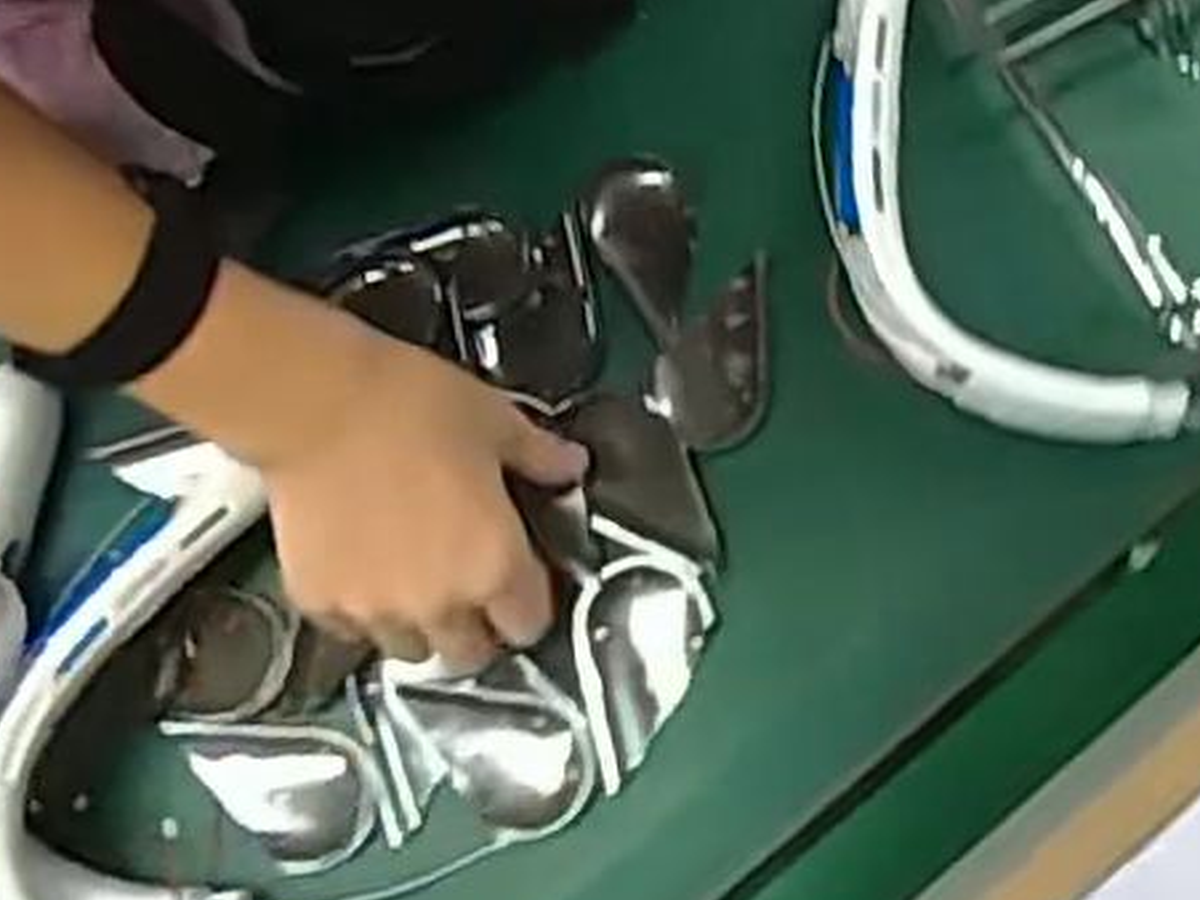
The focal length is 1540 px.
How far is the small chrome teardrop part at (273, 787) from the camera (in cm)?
58.6
